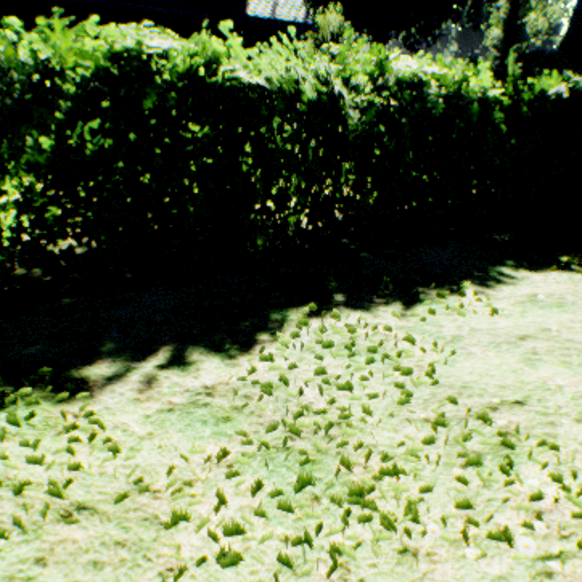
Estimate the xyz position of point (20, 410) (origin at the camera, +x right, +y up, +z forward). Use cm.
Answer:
(-179, -81, 336)

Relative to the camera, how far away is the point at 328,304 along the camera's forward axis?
17.3ft

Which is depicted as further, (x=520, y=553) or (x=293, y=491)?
(x=293, y=491)

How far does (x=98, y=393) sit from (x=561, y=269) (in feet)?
19.5

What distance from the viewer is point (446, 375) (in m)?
4.01

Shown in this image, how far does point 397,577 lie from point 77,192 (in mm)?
4447

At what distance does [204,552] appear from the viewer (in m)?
2.55

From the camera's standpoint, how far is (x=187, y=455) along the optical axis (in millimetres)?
3210

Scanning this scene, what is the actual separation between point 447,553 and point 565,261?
5.79 m

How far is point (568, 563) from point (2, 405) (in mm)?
3516

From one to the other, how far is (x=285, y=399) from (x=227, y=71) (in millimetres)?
3699

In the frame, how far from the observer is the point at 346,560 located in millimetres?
2502

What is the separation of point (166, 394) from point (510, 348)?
118 inches

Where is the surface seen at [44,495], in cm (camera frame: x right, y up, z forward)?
(-139, -117, 280)

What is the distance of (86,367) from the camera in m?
3.94

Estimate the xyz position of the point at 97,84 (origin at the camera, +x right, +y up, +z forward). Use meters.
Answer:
(-1.81, 1.90, 5.13)

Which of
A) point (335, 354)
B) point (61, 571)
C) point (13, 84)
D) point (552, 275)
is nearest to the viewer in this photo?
point (61, 571)

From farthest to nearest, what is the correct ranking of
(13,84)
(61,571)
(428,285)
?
1. (428,285)
2. (13,84)
3. (61,571)

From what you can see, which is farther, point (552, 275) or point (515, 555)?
point (552, 275)

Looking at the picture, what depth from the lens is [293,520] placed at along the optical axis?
8.99 feet

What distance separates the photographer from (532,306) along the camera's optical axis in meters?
5.51

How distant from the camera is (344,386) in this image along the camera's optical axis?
149 inches

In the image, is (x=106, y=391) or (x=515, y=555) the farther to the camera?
(x=106, y=391)
